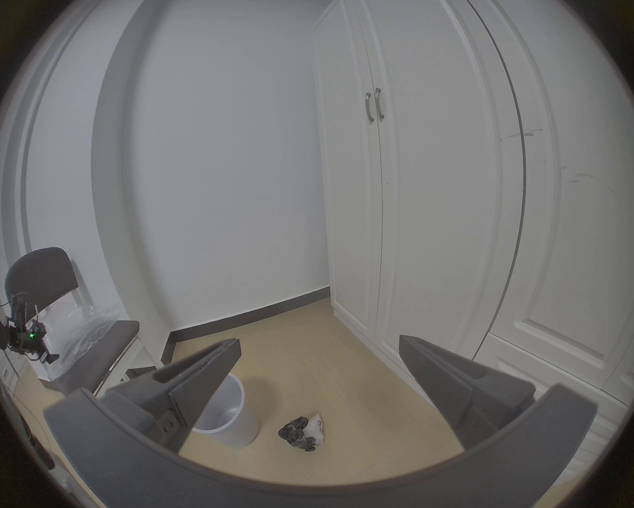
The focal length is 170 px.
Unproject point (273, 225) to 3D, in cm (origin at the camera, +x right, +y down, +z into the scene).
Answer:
(-25.8, -16.8, 99.1)

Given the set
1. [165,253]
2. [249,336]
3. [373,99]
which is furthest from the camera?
[249,336]

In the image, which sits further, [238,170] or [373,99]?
[238,170]

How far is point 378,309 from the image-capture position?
67.4cm

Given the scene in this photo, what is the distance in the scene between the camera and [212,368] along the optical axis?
62 millimetres

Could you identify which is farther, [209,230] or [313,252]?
[313,252]

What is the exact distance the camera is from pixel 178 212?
731mm

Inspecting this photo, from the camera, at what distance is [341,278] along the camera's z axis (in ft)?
2.945

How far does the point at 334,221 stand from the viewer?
2.757ft

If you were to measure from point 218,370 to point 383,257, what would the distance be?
0.603 m

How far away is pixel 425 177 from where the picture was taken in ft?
1.255

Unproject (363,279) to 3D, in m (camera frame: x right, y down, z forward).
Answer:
(0.204, 0.109, 0.728)

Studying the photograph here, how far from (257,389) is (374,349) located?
58.8 centimetres

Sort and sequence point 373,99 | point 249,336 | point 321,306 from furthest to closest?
point 321,306 → point 249,336 → point 373,99

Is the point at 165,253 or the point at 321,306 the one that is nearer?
the point at 165,253

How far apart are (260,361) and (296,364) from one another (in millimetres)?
194

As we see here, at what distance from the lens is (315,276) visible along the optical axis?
1223 millimetres

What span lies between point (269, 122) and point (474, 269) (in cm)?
112.3

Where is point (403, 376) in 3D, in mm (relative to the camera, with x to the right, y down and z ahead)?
(375, 533, 602)

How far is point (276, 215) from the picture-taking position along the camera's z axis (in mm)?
986

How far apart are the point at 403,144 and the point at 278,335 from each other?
3.568ft

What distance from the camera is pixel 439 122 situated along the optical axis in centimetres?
29.7

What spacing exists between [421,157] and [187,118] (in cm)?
106.8
